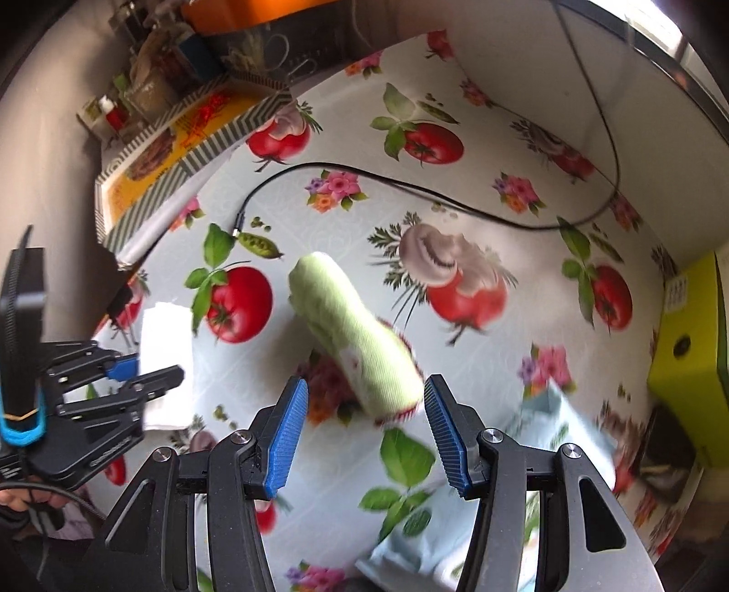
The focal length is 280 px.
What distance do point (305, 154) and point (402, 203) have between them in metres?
0.12

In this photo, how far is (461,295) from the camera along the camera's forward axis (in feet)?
0.68

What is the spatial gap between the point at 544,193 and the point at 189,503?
34.9 cm

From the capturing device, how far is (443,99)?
0.873 feet

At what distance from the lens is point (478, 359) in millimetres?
191

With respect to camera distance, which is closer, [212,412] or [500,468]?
[500,468]

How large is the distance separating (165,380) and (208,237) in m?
0.15

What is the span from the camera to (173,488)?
0.05 m

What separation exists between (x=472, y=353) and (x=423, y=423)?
0.06 meters

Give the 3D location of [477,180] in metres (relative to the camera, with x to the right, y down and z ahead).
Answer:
(0.111, -0.128, 0.239)

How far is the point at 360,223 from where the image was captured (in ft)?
0.76

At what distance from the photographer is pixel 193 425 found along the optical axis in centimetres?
19.2

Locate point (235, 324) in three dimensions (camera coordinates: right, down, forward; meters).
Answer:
(-0.106, 0.012, 0.214)

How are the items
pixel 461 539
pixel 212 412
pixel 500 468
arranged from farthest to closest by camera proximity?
pixel 212 412, pixel 461 539, pixel 500 468

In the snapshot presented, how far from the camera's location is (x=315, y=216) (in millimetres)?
237

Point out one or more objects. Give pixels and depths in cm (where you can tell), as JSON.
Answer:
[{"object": "black cable", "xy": [410, 186]}, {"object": "rolled green towel", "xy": [356, 337], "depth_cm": 14.9}]

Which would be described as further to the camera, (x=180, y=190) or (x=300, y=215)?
(x=180, y=190)

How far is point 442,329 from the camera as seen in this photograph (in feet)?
0.66
